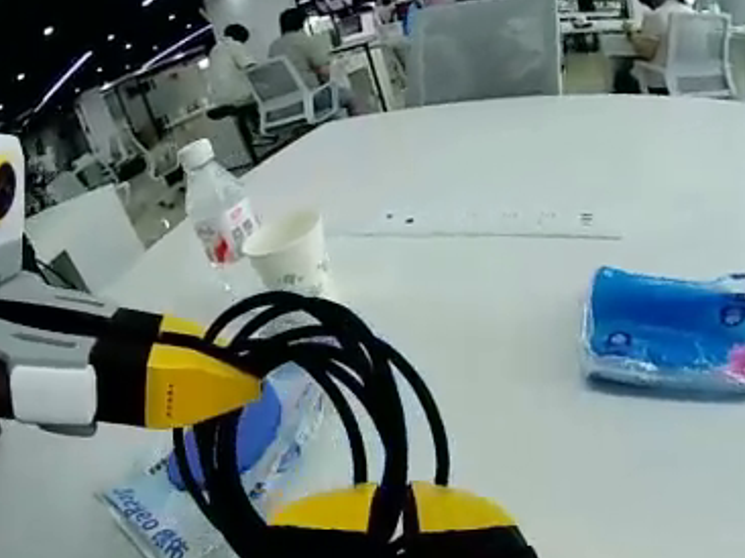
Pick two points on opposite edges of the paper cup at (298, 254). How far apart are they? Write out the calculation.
Real span ≈ 6.6 cm
Edges: (250, 262), (325, 251)
Span in the image = √((325 - 250)² + (262 - 251)²) = 76 px
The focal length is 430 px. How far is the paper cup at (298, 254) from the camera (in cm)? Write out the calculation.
Depth = focal length · real span / span in the image = 430 · 6.6 / 76 = 37.3 cm
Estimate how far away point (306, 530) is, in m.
0.085
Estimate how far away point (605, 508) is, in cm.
19.3
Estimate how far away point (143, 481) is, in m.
0.281
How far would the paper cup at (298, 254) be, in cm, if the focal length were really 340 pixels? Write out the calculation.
Depth = focal length · real span / span in the image = 340 · 6.6 / 76 = 29.5 cm
